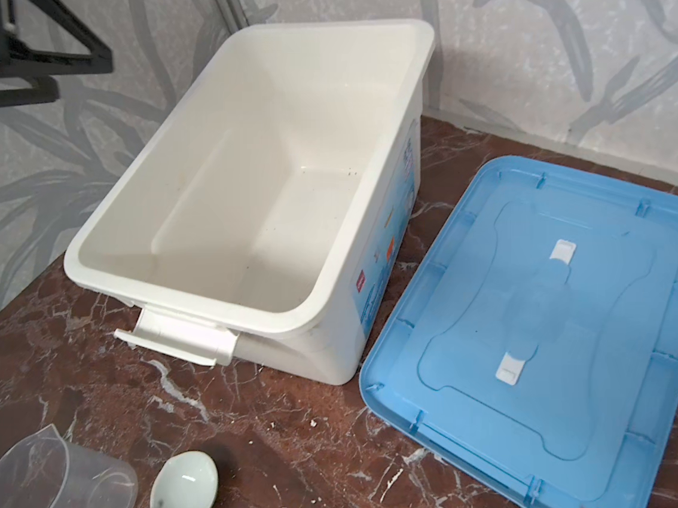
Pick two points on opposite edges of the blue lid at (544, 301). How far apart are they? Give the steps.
Physical span ≈ 33.8 cm
Edge pixels: (490, 486), (583, 172)
Span in the image = √((583 − 490)² + (486 − 172)²) = 327 px
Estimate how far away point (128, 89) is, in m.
0.646
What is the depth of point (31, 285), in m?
0.579
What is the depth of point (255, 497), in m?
0.374
